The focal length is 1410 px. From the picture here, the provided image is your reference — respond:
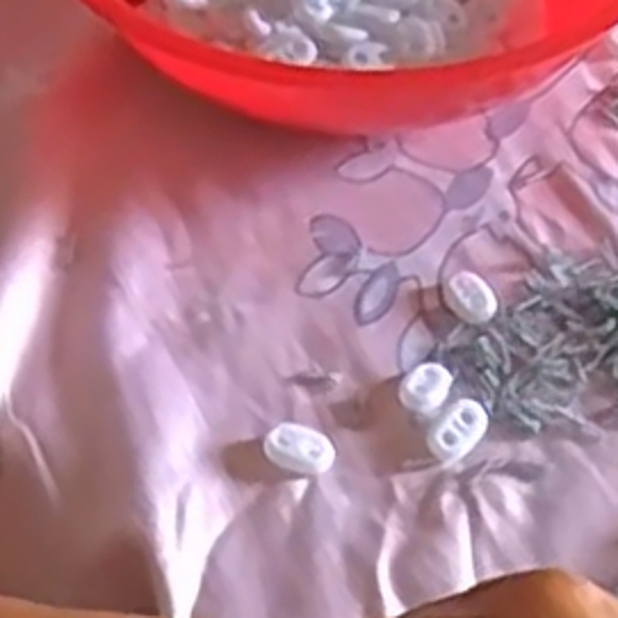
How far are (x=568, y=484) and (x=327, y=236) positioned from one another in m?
0.131

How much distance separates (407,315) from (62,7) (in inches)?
8.29

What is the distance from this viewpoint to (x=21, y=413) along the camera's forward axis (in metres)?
0.466

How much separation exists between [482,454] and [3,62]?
0.851 feet

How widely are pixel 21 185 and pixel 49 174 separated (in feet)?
0.037

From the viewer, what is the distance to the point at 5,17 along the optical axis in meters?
0.591

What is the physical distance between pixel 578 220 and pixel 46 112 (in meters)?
0.211

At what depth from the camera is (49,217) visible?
0.519m

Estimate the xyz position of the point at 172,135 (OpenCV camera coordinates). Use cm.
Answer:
(-5.4, -6.8, 55.1)

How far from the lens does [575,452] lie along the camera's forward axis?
46.2cm

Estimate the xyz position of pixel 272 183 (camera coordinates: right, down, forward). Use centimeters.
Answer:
(-1.4, -4.8, 53.8)

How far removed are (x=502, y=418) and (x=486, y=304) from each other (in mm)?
48

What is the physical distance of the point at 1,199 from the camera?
0.523m

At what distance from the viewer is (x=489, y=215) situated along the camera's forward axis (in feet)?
1.745

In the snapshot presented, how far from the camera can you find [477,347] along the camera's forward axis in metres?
0.486

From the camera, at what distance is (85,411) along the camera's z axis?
463 mm

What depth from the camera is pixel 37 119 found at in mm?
550

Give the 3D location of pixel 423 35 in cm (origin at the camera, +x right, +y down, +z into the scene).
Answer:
(4.3, -10.4, 53.0)
